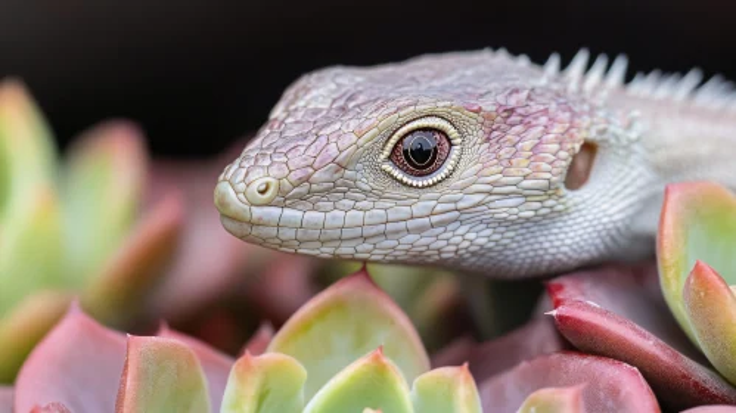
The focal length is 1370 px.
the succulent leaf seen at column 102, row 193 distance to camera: 14cm.
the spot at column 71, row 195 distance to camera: 14cm.
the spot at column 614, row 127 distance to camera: 12cm.
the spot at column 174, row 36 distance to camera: 17cm.
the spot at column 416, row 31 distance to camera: 17cm.
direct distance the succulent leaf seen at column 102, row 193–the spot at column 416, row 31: 5cm.
